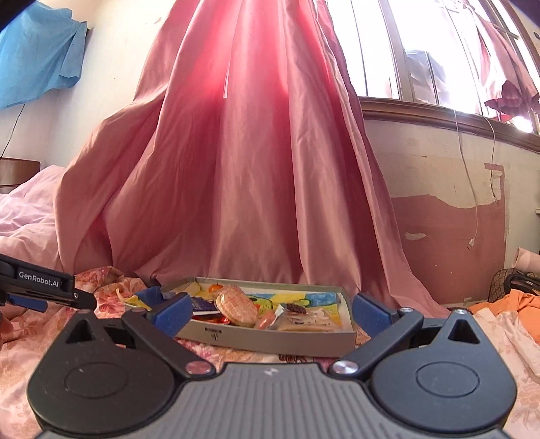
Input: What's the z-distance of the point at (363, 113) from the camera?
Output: Roughly 636 millimetres
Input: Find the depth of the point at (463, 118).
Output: Roughly 555 millimetres
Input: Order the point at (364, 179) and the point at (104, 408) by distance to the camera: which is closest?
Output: The point at (104, 408)
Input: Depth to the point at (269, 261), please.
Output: Roughly 609 millimetres
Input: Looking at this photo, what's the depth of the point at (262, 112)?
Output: Roughly 553 millimetres
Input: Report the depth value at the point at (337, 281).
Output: Roughly 535 millimetres
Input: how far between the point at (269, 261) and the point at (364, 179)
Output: Roughly 294 millimetres
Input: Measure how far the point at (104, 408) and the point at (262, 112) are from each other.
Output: Roughly 616 millimetres
